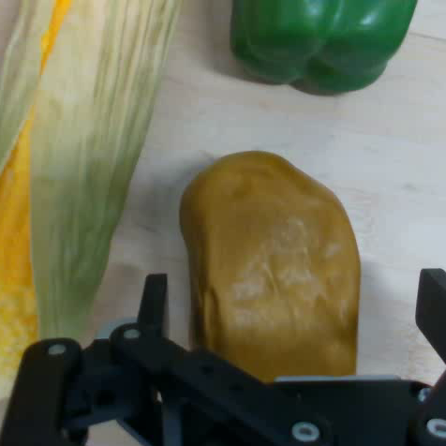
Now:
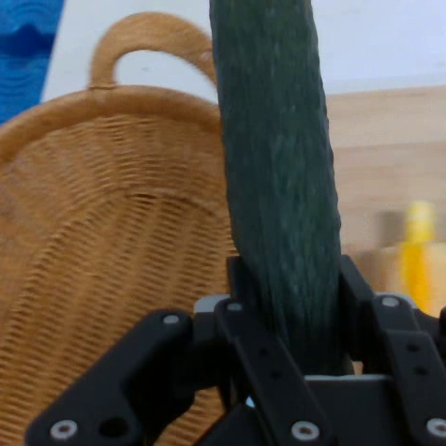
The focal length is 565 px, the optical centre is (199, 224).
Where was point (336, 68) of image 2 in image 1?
out of view
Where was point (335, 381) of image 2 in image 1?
on the gripper
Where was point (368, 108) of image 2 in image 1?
out of view
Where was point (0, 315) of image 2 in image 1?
out of view
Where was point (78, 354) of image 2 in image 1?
out of view
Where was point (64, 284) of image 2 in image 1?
out of view
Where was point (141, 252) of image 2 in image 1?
out of view
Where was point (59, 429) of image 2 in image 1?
on the gripper
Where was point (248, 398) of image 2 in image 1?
on the gripper
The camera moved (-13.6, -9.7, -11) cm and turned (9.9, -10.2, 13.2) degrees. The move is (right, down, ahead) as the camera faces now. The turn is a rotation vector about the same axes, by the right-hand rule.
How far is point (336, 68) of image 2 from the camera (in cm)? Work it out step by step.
In image 1: out of view, so can't triangulate
Depth ≈ 44.0 cm
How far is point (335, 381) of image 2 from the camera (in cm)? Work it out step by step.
In image 1: it moves with the camera, so can't triangulate
Depth ≈ 11.8 cm
